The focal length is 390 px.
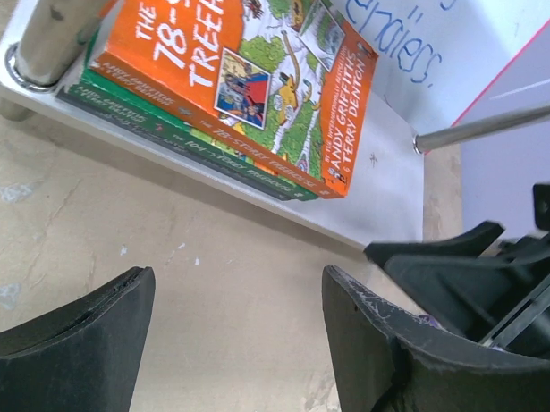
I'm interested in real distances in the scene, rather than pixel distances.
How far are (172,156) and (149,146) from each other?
1.8 centimetres

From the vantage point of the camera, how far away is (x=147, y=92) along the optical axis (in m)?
0.201

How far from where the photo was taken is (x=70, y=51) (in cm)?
18.5

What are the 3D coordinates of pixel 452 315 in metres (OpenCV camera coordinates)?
(0.124, 0.077, 0.273)

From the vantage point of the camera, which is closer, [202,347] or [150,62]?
[150,62]

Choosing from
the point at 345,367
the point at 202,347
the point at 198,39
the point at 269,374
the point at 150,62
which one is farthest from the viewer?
the point at 269,374

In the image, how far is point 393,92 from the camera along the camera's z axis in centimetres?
52.1

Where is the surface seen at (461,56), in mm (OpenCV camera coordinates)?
(251, -202, 531)

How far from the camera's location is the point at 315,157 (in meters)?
0.273

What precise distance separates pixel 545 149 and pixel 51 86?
2.801 ft

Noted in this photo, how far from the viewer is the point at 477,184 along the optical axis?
83.8cm

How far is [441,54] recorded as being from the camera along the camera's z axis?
513 mm

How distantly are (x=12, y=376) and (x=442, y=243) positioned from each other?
0.336m

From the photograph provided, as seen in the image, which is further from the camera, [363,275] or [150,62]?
[363,275]

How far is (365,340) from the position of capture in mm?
92

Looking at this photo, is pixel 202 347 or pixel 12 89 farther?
pixel 202 347

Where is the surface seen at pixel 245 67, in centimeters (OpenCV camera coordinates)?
(-1.8, -8.4, 23.2)

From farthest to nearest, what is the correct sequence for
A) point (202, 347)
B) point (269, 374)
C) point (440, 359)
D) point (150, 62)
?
point (269, 374)
point (202, 347)
point (150, 62)
point (440, 359)

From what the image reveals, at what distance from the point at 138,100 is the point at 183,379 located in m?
0.238

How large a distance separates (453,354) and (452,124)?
0.612 meters

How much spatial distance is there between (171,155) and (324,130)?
112 millimetres

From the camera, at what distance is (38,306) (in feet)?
0.837

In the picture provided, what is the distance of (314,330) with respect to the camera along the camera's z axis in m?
0.450
